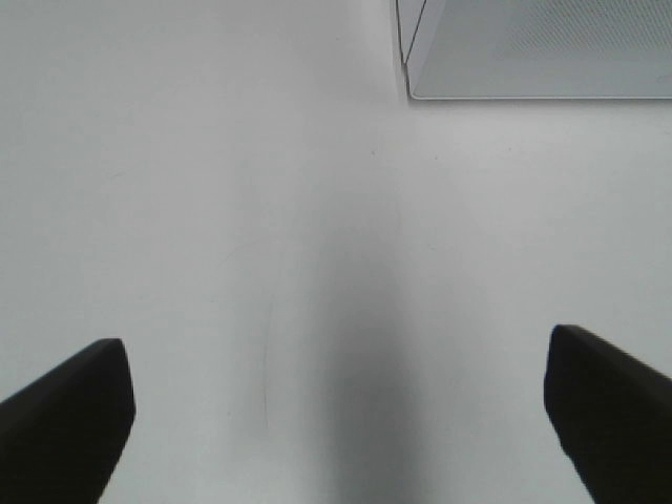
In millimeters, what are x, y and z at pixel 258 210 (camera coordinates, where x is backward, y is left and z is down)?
(-371, 54, -13)

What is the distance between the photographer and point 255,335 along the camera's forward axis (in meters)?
0.343

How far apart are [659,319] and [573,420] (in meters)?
0.306

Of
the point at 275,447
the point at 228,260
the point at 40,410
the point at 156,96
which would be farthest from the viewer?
the point at 156,96

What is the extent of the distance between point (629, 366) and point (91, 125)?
0.386 meters

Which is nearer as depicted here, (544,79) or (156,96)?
(544,79)

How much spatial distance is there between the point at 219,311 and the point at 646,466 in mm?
291

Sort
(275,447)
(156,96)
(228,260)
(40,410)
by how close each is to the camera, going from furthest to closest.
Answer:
(156,96)
(228,260)
(275,447)
(40,410)

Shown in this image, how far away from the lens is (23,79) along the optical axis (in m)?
0.395

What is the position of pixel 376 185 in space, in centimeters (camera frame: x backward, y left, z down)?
(-38.2, -3.1, -3.2)

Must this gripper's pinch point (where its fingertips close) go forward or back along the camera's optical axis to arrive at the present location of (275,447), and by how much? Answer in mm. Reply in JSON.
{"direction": "forward", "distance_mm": 201}

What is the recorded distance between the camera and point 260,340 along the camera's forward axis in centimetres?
34.2

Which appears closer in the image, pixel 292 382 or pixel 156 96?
pixel 292 382

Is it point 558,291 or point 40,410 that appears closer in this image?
point 40,410

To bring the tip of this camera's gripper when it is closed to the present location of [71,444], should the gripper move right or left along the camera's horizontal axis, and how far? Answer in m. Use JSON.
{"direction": "left", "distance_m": 0.048}

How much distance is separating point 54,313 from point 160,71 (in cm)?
19.3

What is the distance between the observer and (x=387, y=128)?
0.397 m

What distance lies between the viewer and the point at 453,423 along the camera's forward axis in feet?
1.085

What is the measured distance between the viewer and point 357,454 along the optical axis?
12.68 inches

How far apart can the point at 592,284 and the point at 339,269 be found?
177 mm

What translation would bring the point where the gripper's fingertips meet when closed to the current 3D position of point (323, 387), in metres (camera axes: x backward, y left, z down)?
(-0.213, 0.006, 0.070)

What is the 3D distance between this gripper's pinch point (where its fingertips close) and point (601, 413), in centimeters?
5.5

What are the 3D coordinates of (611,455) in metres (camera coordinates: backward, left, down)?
(-0.097, -0.051, 0.042)

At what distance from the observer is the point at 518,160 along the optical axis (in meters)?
0.393

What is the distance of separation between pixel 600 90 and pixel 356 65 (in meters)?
0.183

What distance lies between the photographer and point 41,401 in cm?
8.9

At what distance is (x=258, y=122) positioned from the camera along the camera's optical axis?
394mm
